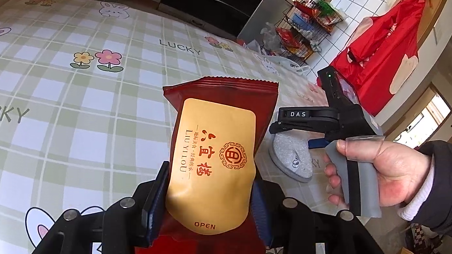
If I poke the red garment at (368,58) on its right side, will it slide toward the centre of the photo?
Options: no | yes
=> yes
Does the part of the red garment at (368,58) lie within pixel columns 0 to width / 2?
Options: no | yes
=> no
